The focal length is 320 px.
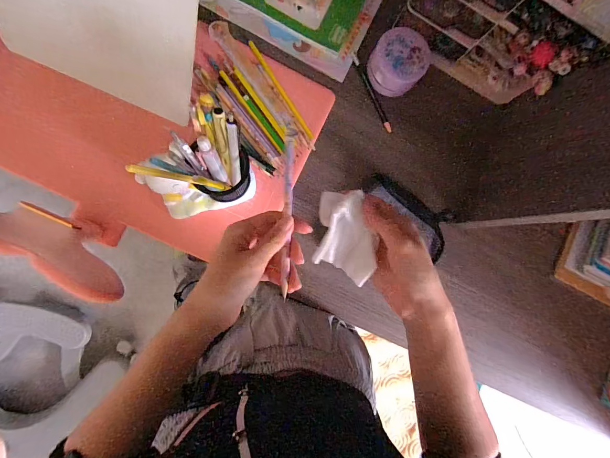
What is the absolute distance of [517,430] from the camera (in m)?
0.854

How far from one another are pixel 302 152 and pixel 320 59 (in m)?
0.153

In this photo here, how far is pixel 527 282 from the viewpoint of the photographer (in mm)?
559

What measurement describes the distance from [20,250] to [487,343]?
2.169 feet

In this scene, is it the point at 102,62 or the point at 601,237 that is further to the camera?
the point at 601,237

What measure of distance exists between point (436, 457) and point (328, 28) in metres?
0.567

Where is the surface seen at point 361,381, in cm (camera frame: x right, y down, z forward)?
(6.6, 17.7, 37.6)

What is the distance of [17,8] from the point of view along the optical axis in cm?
40.6

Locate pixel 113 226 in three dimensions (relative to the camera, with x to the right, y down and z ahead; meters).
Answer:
(-0.275, -0.004, 0.463)

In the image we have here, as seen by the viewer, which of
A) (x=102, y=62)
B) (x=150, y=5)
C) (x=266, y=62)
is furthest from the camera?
(x=266, y=62)

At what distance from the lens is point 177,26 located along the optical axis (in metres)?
0.379

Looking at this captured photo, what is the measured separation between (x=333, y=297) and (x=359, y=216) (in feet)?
0.758

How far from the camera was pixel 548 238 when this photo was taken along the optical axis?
555 mm

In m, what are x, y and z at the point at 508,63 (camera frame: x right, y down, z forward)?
(0.287, -0.232, 0.455)

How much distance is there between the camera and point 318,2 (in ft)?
1.628

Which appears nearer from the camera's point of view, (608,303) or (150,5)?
(150,5)

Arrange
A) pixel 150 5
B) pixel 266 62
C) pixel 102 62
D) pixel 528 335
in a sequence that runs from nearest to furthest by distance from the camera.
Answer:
pixel 150 5 → pixel 102 62 → pixel 266 62 → pixel 528 335

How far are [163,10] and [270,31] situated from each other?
177 mm

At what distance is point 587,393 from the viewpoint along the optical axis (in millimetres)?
560

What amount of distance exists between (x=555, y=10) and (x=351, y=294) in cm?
43.7

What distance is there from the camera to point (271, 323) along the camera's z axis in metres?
0.423

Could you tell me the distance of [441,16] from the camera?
464 millimetres
